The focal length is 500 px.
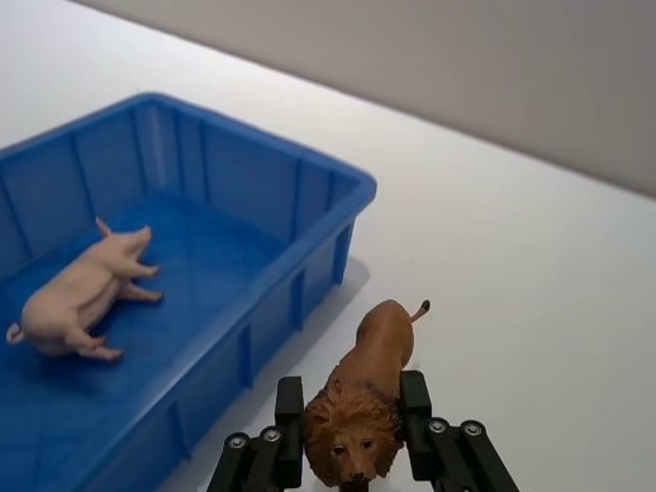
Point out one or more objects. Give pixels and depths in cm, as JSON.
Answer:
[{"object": "pig", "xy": [77, 299], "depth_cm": 25.5}, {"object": "brown lion doll", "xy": [364, 393], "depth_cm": 15.9}, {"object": "box", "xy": [303, 175], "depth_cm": 31.2}]

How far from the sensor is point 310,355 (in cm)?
27.9

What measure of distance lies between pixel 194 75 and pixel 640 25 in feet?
1.405

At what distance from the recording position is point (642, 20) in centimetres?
40.5

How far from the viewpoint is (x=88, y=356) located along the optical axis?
260 mm

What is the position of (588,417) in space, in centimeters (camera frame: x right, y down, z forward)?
(14.2, 9.4, 26.5)

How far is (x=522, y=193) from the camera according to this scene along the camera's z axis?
1.448ft

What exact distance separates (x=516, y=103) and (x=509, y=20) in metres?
0.075

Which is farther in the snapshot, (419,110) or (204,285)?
(419,110)

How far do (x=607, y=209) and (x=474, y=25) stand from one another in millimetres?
209

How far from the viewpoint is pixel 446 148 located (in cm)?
49.0

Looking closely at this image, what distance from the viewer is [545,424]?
0.260m

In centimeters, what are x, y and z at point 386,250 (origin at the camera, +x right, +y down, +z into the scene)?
(4.2, 0.3, 35.9)

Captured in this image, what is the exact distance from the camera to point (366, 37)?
1.729ft

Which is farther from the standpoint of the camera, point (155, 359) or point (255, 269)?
point (255, 269)

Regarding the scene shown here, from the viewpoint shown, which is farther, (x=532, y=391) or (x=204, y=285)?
(x=204, y=285)

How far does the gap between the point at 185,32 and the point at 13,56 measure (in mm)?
195

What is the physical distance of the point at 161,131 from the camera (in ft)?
1.157
